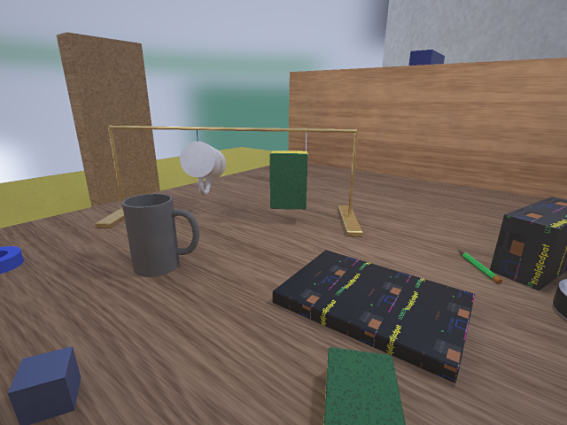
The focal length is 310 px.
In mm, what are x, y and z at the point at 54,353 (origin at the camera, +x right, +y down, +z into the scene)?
(-199, 123, 273)

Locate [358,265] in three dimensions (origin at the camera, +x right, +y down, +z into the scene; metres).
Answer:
(0.111, 0.078, 0.465)

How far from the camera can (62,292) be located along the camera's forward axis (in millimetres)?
421

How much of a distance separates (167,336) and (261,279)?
15.2 centimetres

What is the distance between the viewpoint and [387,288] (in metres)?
0.409

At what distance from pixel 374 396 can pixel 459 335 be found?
0.140 metres

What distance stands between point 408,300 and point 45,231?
66.2 cm

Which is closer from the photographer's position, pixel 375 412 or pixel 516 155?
pixel 375 412

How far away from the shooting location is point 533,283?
0.440 meters

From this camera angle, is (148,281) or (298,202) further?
(298,202)

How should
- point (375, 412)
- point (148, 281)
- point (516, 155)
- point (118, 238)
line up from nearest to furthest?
1. point (375, 412)
2. point (148, 281)
3. point (118, 238)
4. point (516, 155)

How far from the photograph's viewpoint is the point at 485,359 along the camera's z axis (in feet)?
1.047

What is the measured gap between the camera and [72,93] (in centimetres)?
237.1

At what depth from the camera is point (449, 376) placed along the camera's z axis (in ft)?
0.963

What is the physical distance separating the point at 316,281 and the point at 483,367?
19.9cm

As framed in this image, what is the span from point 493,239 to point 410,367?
41.3 centimetres

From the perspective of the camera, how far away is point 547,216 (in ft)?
1.470

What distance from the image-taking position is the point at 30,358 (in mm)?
268

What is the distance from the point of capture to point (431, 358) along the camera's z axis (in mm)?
299

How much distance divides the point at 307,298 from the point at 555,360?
259 mm

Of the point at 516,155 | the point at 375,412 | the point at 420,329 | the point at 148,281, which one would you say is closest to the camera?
the point at 375,412

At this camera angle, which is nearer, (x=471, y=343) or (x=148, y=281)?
(x=471, y=343)

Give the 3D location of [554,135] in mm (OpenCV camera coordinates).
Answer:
(711, -201, 826)
